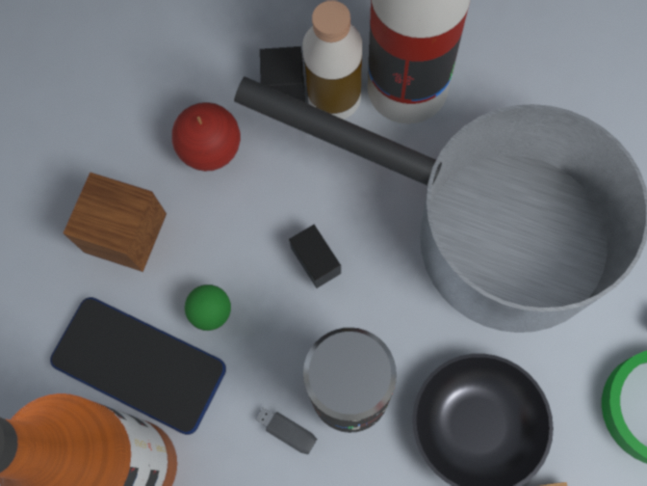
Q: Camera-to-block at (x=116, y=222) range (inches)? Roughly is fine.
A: Around 27 inches.
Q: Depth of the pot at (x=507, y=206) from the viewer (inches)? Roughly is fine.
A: Around 29 inches.
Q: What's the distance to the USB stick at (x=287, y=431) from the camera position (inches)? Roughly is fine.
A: Around 27 inches.
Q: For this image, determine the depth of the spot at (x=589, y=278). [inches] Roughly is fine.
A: Around 28 inches.
